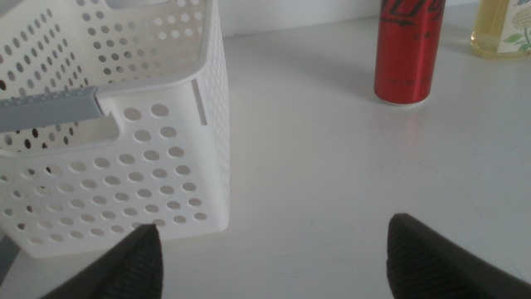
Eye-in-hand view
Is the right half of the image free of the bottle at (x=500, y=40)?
no
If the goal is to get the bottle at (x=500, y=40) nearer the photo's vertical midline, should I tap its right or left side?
right
